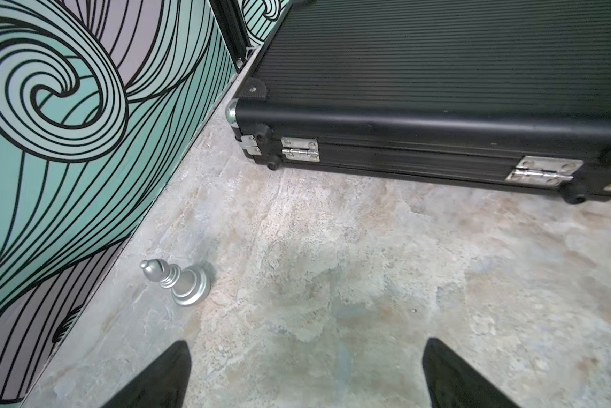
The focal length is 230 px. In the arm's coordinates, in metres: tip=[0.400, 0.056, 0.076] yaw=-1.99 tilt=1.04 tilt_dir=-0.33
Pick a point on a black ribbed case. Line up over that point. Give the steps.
Black ribbed case: pixel (446, 72)
Where the gripper would land: (323, 355)
Error right in the picture ~ 0.106 m
Error up in the picture ~ 0.167 m
Picture right, in the arm's axes = (cos(yaw), sin(yaw)) = (cos(-1.99), sin(-1.99)) = (-0.407, -0.913)
Picture up, in the arm's axes = (-sin(yaw), cos(yaw)) = (0.913, -0.407)
Move = error right * picture right + error up * picture up = 0.106 * (-0.407, -0.913) + 0.167 * (0.913, -0.407) = (0.109, -0.165) m
Target = tip + move = (0.400, 0.056) + (0.109, -0.165) = (0.509, -0.109) m
Distance to move = sqrt(0.109**2 + (-0.165)**2) = 0.198 m
Lined up before the move (within 0.02 m)? 0.198 >= 0.02, so no
